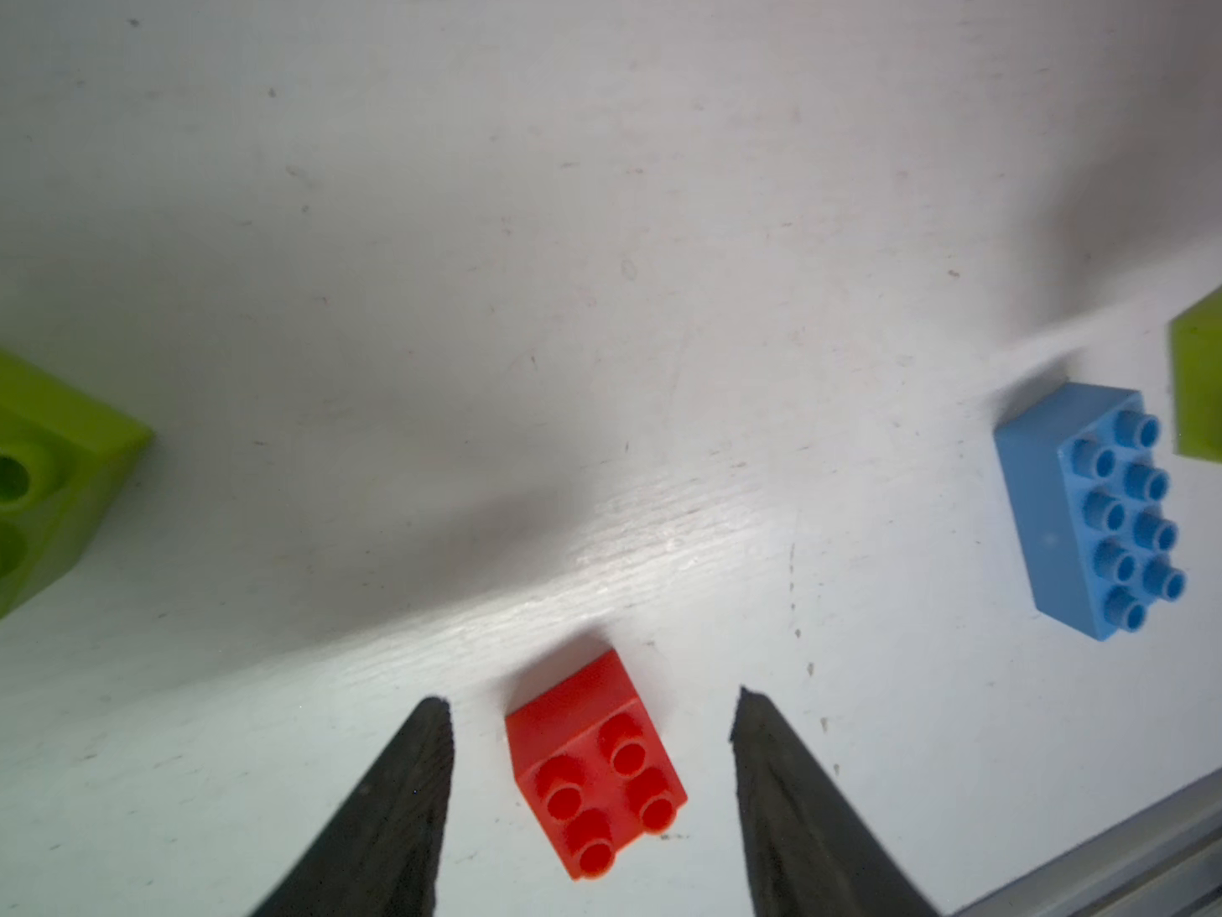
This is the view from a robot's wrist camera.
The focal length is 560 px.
Operator: Width across the red brick, please.
Robot: 3.1 cm
Operator: Tell me the distance from the viewpoint to the red brick.
Robot: 12.7 cm
